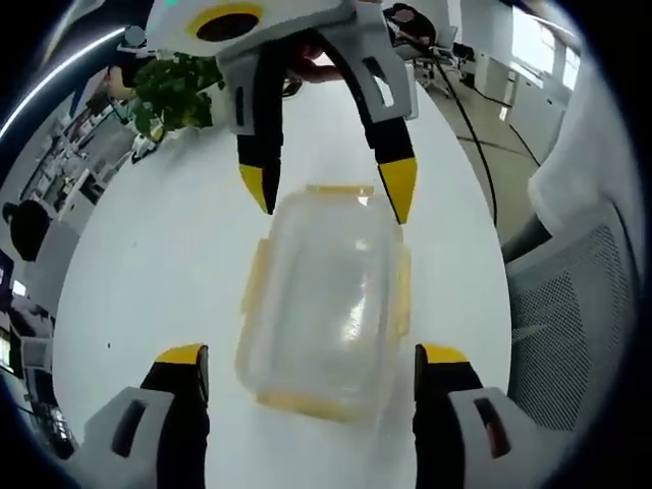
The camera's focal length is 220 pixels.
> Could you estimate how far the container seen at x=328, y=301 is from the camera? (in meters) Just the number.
0.213
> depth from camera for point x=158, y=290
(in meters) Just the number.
0.253
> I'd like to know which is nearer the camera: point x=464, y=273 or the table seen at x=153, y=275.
point x=464, y=273
